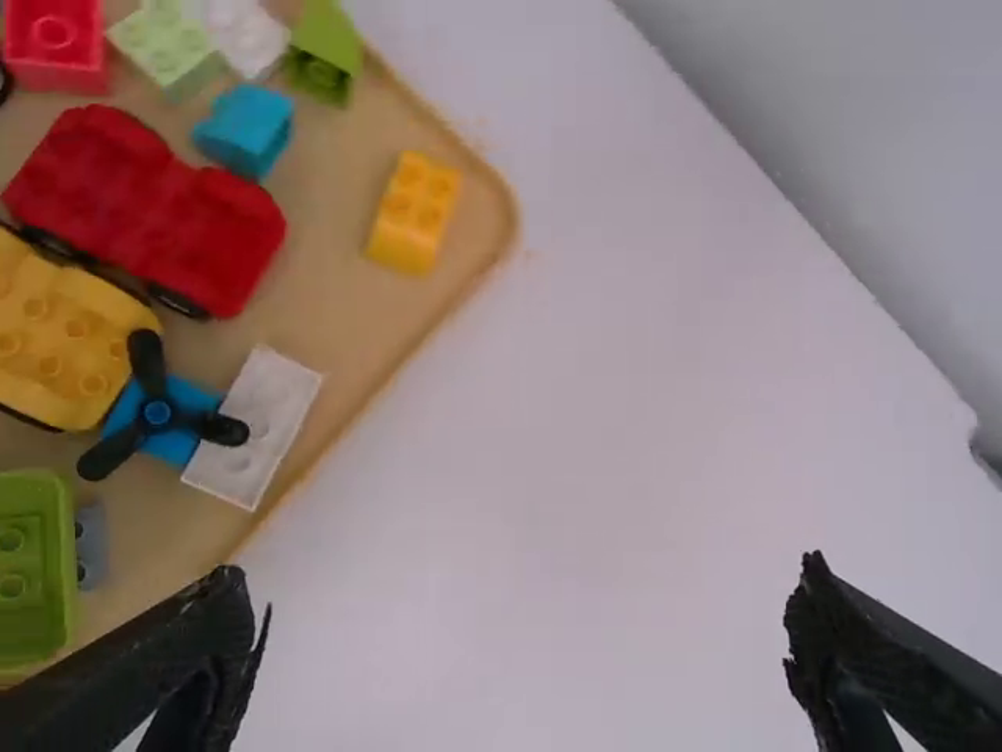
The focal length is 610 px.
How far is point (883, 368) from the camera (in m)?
0.42
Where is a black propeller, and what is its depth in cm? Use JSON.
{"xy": [157, 412], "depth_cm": 23.6}
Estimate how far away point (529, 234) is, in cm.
33.6
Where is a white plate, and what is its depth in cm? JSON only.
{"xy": [263, 422], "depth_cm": 26.1}
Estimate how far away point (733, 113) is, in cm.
40.9
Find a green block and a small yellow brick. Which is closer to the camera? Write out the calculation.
Green block: pixel (27, 572), depth ≈ 21.3 cm
Small yellow brick: pixel (410, 215), depth ≈ 29.1 cm
Compare the depths: 21.3 < 29.1
Answer: green block
